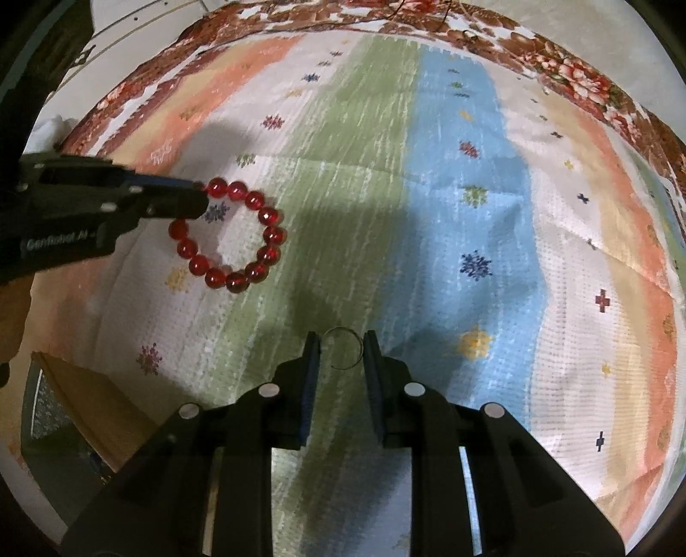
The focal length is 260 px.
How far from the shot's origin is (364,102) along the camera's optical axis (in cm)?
23.7

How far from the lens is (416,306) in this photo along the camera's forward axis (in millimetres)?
150

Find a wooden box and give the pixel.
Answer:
[81,406]

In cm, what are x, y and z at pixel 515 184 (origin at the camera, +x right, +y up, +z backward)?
(14.7, 7.9, -17.9)

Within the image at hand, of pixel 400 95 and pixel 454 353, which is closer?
pixel 454 353

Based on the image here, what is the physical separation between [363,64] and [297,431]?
1.354 feet

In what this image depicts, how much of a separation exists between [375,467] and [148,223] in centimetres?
24.4

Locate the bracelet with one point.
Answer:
(240, 239)

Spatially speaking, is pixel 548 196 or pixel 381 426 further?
pixel 548 196

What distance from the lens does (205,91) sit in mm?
275

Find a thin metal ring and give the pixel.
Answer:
(343, 348)

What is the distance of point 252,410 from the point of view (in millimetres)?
69

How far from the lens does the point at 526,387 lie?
0.401 feet

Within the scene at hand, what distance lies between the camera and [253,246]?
0.551ft

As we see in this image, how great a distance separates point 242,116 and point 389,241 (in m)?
0.217

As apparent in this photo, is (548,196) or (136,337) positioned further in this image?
(548,196)

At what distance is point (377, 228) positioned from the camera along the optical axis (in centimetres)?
17.2

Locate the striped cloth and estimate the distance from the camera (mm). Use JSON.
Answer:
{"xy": [450, 193], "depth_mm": 182}

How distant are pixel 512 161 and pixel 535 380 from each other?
0.194m

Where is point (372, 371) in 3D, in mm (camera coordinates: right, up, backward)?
(11, -37, -97)

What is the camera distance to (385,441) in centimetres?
6.6
